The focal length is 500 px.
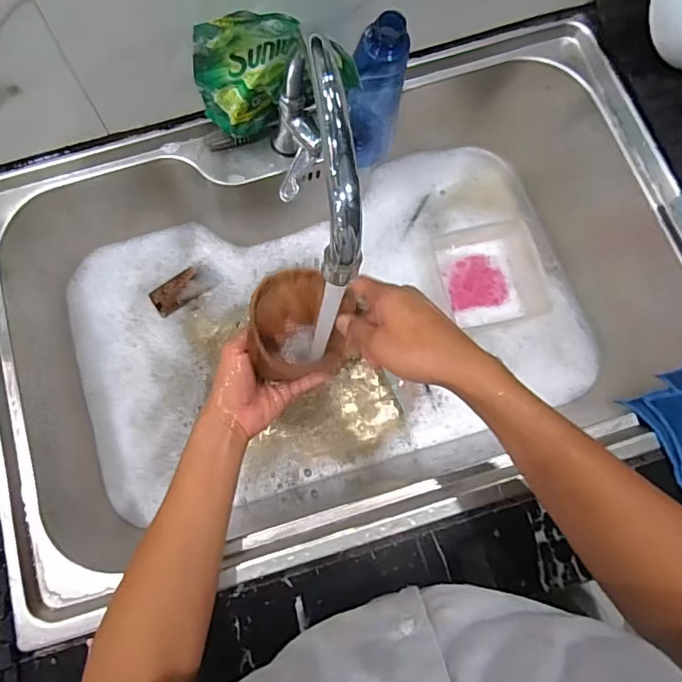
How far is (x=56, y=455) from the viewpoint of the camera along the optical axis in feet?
1.717

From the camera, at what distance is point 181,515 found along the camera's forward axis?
42.7cm

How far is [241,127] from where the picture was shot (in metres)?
0.533

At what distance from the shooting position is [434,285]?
0.718 m

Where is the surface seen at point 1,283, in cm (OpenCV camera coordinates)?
(-38.7, -6.7, 51.3)

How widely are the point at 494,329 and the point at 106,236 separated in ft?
1.856

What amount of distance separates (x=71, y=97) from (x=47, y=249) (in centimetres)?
20.5

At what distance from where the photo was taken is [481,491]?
0.520 metres

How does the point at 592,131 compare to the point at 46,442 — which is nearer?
the point at 46,442

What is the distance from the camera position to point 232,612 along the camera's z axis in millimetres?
471

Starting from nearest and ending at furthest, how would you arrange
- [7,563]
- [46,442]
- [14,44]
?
[14,44]
[7,563]
[46,442]

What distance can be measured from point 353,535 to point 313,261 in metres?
0.387

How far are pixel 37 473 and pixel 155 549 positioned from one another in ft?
0.599

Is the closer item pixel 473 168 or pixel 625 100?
pixel 625 100

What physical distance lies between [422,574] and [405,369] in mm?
213

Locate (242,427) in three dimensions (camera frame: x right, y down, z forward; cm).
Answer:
(-10.4, 8.3, 50.0)

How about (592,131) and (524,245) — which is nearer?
(592,131)

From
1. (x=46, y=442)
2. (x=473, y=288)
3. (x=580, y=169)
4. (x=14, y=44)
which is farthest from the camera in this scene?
(x=473, y=288)

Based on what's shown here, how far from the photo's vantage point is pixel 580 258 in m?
0.732

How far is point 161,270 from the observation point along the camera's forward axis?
706 millimetres

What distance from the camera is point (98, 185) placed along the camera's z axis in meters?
0.605

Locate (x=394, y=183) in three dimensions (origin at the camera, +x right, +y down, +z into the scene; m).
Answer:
(0.072, -0.243, 0.761)

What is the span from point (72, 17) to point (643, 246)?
65.7cm
